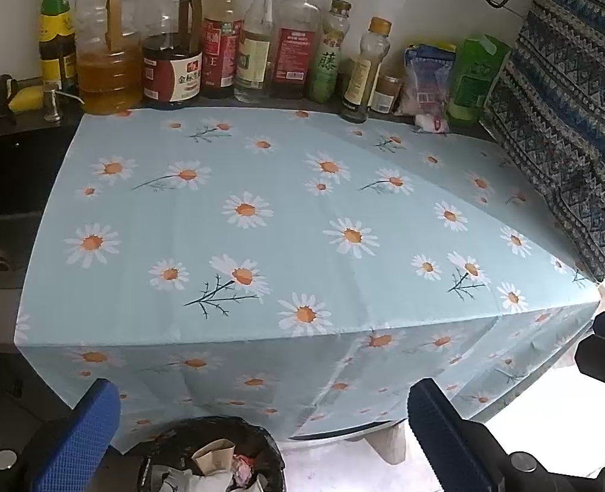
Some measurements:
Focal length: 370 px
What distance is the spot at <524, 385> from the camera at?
67.4 centimeters
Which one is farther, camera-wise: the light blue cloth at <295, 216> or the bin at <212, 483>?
the bin
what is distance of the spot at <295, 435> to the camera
71.2 centimeters
